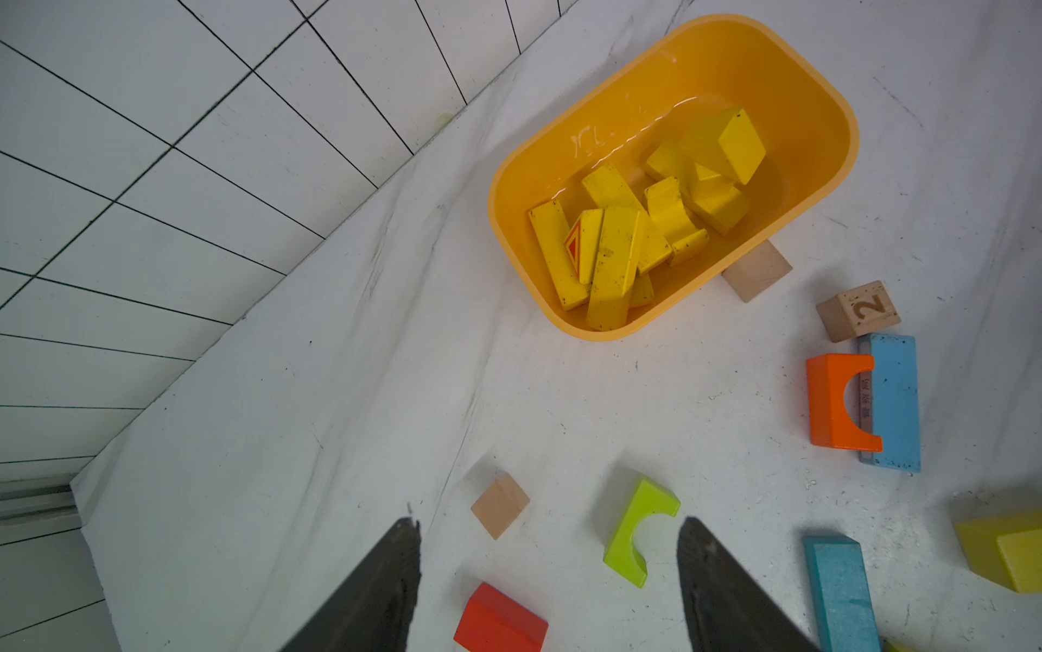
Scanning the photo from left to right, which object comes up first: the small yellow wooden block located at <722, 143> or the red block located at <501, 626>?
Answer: The red block
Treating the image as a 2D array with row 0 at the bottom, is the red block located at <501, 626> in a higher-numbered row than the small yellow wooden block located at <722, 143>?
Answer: No
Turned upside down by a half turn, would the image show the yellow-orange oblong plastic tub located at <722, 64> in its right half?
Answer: No
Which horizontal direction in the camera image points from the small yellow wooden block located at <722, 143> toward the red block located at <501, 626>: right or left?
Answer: Left
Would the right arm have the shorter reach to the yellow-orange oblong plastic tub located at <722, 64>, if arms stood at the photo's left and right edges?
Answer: Yes
